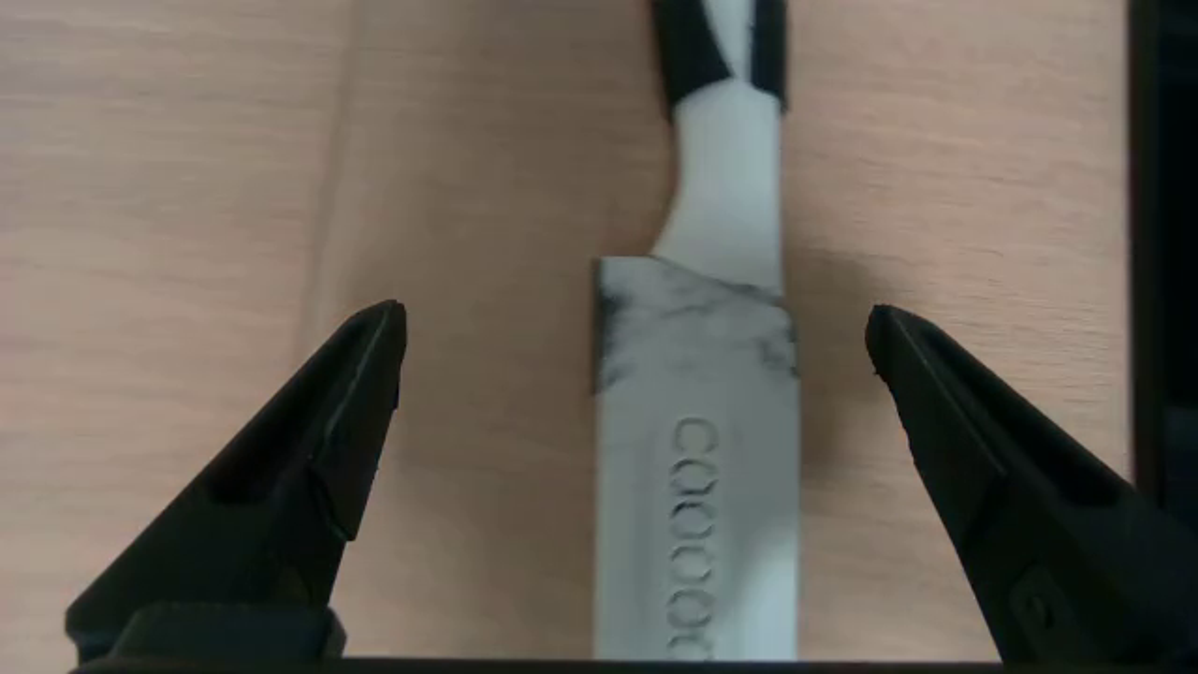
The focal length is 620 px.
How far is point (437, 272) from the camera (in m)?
0.172
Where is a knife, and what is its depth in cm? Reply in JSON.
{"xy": [697, 375], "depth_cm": 15.3}
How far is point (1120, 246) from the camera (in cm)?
17.4
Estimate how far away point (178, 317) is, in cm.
16.9
